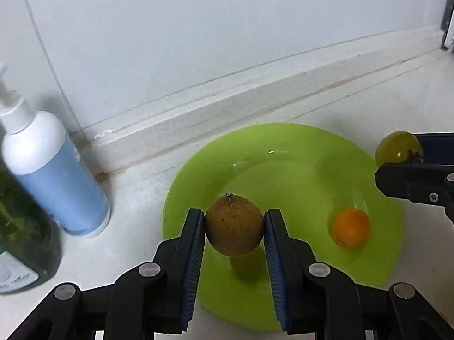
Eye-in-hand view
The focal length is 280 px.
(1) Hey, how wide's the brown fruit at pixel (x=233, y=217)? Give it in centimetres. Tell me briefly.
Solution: About 2.3 cm, judging by the image.
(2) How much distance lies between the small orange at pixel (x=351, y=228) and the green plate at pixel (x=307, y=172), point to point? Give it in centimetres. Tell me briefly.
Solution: Best guess: 8.8 cm.
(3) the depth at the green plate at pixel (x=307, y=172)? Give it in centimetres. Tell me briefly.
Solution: 28.7 cm.
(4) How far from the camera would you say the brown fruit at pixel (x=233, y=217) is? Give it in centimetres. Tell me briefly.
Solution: Looks like 11.1 cm.
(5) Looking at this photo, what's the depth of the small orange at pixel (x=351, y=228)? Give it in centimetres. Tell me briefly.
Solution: I'd estimate 21.1 cm.
